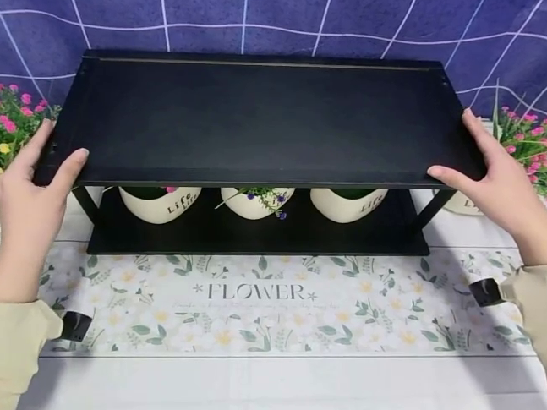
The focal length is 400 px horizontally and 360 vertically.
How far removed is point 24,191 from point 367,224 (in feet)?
1.421

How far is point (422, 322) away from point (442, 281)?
72 millimetres

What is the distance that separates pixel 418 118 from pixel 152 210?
35.2 centimetres

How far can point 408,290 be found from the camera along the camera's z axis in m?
0.543

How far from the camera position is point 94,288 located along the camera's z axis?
20.14 inches

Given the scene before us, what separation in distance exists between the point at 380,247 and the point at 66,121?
43.3cm

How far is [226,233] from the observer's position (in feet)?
1.965

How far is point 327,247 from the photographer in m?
0.576

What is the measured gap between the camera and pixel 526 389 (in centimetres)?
48.3

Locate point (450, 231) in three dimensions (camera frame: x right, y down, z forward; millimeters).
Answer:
(259, 42, 598)

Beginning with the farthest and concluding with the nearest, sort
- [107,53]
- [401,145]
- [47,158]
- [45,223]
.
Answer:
[107,53] > [401,145] > [47,158] > [45,223]

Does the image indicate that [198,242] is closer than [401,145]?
No

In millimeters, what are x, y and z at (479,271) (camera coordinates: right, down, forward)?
(284, 100, 570)

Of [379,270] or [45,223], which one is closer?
[45,223]

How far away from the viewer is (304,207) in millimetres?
610

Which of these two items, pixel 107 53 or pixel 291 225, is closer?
pixel 107 53

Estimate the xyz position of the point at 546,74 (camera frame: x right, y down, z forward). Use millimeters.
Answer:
(420, -223, 614)

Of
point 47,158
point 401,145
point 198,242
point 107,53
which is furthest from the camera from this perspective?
point 198,242

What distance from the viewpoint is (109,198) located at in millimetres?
569

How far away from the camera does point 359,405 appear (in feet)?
1.514

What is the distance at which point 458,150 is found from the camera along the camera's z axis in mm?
440

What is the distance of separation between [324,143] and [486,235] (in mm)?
339

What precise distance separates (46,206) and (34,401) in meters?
0.248
